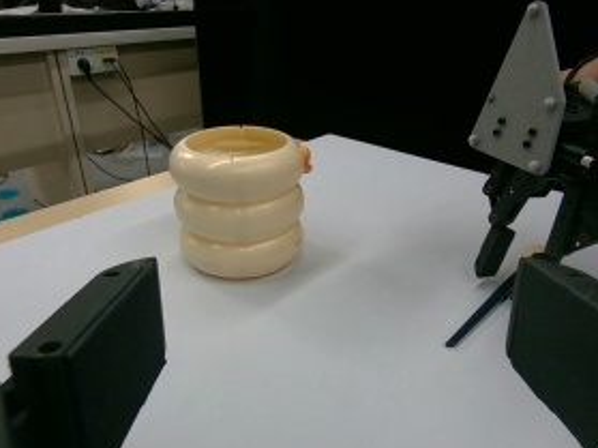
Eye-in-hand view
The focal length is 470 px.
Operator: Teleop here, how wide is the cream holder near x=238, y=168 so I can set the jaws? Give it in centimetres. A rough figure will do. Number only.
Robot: 10
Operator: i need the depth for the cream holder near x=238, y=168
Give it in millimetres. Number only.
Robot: 320
